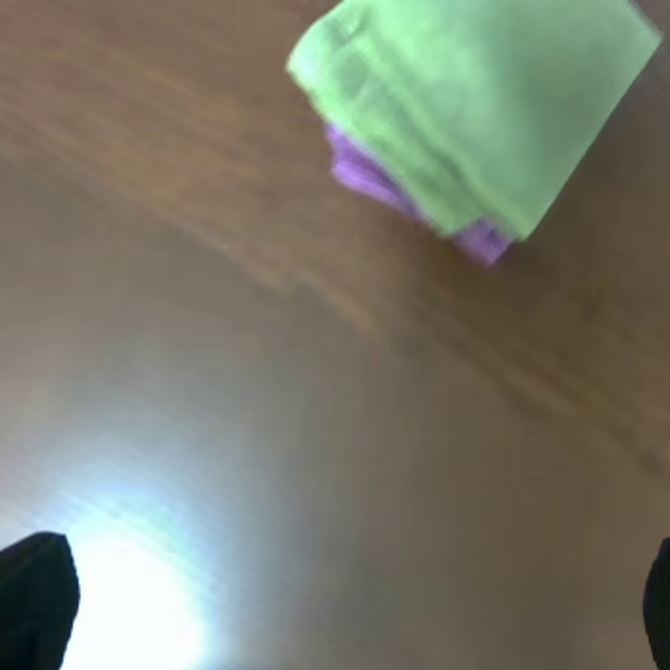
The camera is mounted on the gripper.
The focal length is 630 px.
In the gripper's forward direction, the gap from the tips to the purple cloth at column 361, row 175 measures 26.5 centimeters.
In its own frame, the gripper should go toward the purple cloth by 0.3 centimeters right and 0.8 centimeters up.
